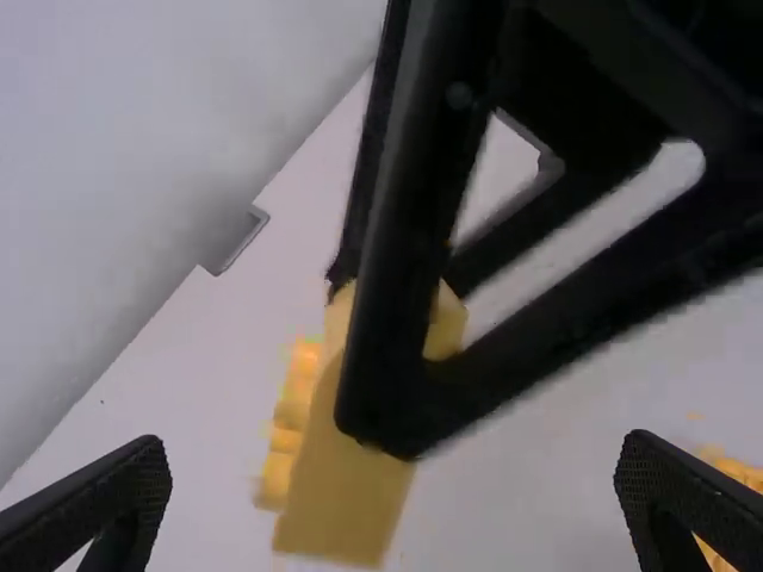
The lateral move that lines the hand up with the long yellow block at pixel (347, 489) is 0.008 m to the left.
